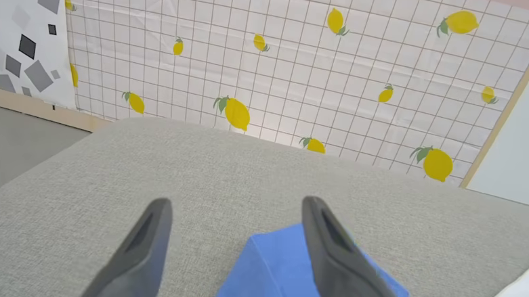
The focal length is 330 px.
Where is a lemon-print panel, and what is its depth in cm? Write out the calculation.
Pixel: (298, 54)
Edges: (63, 12), (509, 97)
Size in the image = sqrt((509 - 63)^2 + (97 - 12)^2) = 454 px
Real size ≈ 124.4 cm
Distance from the camera = focal length * real size / size in the image = 330 * 124.4 / 454 = 90.4 cm
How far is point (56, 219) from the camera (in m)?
0.289
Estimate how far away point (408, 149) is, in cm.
92.3
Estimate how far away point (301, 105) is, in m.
0.943
